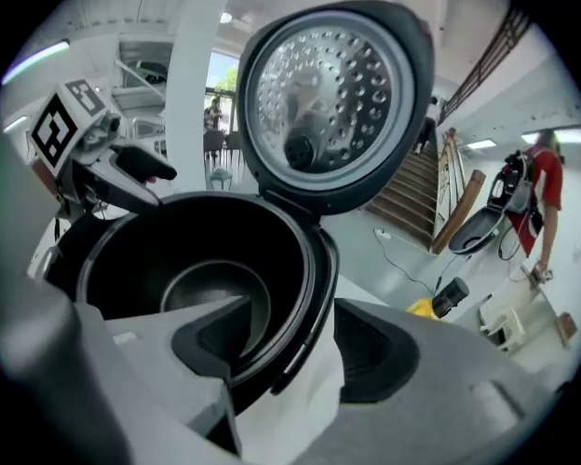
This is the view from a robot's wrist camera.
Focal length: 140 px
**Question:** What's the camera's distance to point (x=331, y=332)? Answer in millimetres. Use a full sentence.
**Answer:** The distance between the lens and point (x=331, y=332) is 249 millimetres.

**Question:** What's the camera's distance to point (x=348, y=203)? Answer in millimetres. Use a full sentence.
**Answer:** The distance between the lens and point (x=348, y=203) is 149 millimetres.

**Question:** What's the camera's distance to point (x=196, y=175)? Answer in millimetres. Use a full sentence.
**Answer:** The distance between the lens and point (x=196, y=175) is 950 millimetres.

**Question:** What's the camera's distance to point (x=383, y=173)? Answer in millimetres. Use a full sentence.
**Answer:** The distance between the lens and point (x=383, y=173) is 112 millimetres.

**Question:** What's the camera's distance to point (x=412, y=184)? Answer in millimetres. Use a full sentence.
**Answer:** The distance between the lens and point (x=412, y=184) is 2067 millimetres.

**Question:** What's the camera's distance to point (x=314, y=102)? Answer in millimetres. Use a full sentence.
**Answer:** The distance between the lens and point (x=314, y=102) is 127 millimetres.

